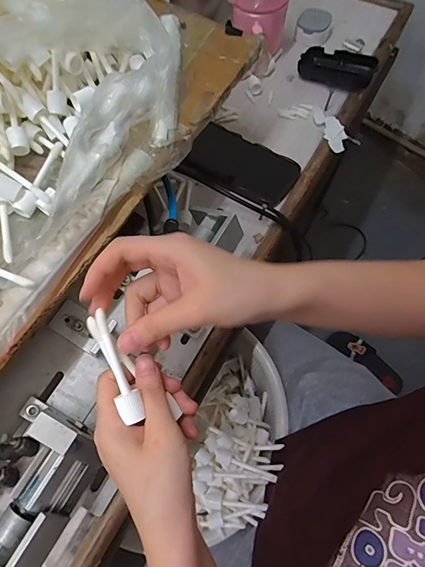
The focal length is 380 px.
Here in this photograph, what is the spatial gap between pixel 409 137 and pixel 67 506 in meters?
1.603

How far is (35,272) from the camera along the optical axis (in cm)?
31.0

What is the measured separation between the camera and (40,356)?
1.215 ft

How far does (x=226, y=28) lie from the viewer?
44.1cm

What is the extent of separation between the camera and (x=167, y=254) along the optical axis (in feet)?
0.829

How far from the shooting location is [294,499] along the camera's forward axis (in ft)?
1.253

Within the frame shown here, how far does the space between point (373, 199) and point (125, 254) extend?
1347 mm

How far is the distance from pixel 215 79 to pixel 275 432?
48.0 cm

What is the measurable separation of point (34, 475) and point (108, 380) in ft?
0.377

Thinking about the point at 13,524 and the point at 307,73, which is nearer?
the point at 13,524

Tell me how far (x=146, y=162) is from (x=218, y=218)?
0.326ft

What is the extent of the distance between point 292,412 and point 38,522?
0.369m

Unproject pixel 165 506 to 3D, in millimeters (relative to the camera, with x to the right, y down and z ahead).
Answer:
(-29, 136, 225)

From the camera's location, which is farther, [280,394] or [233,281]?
[280,394]

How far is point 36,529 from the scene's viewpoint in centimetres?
28.2

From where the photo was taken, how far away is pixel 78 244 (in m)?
0.322

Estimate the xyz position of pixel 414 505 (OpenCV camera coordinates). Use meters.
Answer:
(0.123, 0.136, 0.237)

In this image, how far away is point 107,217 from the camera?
1.113 ft

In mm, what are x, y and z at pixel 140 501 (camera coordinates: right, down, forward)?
(-46, 137, 230)

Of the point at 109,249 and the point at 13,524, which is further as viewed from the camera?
the point at 13,524

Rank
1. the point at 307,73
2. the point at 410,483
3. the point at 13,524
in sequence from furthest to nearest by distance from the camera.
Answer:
the point at 307,73 > the point at 13,524 > the point at 410,483

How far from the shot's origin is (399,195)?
1.406 m

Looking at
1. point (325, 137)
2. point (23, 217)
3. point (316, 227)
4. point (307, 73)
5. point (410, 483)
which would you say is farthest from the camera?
point (316, 227)
